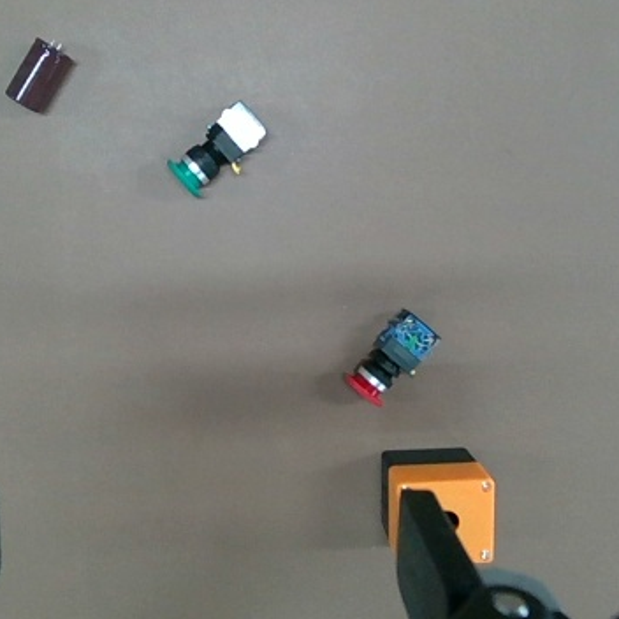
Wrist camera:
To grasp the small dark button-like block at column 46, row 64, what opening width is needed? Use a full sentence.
The small dark button-like block at column 46, row 64 has a width of 0.032 m.
